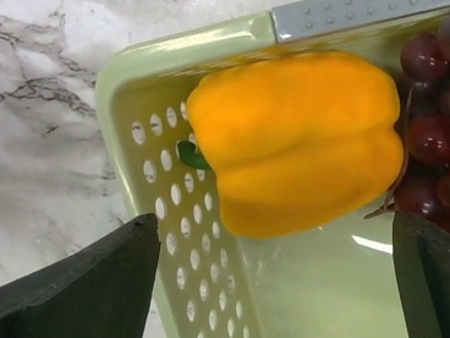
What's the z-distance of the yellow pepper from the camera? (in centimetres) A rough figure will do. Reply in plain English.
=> Estimated at 17 cm.
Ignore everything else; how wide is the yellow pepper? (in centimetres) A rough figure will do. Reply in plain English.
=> About 7 cm, judging by the image.
